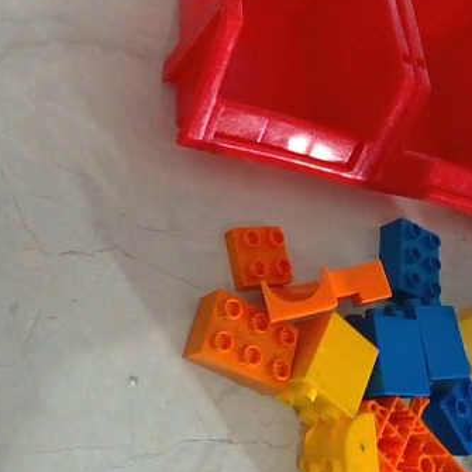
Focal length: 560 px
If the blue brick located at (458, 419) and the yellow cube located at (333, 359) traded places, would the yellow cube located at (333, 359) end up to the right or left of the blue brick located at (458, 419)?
right
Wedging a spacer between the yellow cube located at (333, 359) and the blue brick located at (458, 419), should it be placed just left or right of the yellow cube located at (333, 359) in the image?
right
